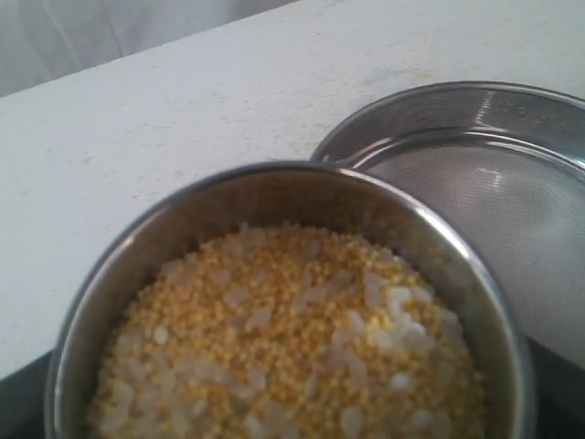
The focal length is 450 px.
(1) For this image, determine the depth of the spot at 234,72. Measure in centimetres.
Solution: 42.2 cm
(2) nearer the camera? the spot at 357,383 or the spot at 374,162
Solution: The spot at 357,383
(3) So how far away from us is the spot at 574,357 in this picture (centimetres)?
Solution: 21.6 cm
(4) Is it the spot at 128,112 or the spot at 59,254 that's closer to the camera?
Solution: The spot at 59,254
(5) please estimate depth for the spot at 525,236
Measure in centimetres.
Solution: 26.5 cm
